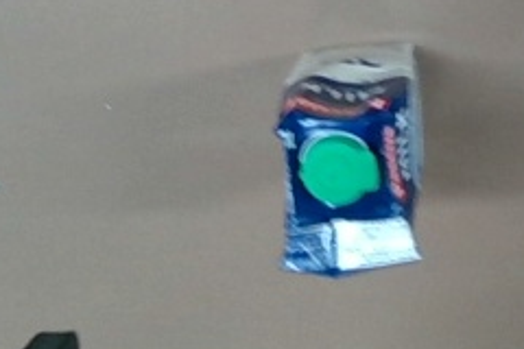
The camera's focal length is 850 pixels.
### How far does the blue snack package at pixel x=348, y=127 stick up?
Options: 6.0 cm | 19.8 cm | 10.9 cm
19.8 cm

